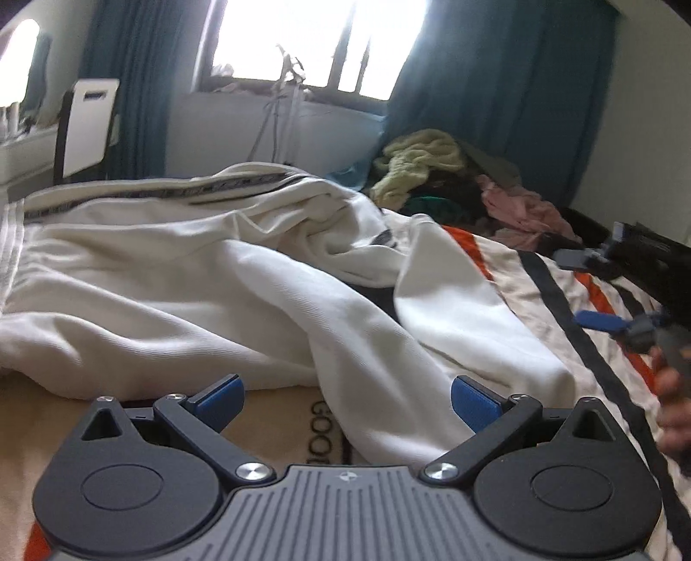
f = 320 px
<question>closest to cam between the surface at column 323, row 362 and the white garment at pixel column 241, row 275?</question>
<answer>The surface at column 323, row 362</answer>
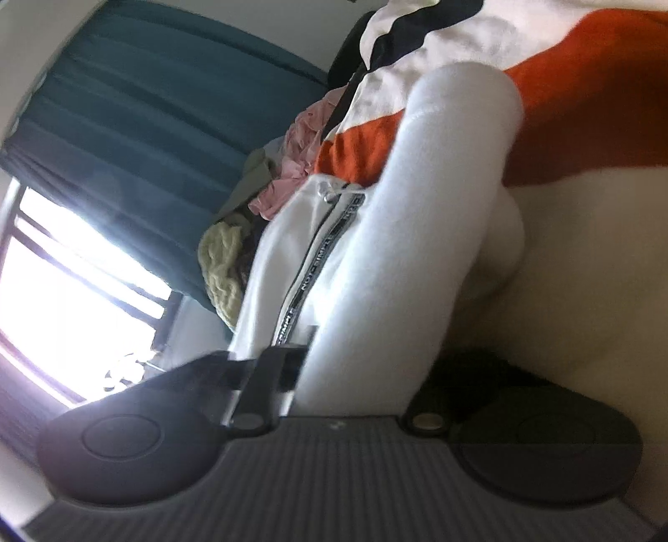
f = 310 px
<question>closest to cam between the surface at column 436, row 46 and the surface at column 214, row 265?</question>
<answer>The surface at column 436, row 46</answer>
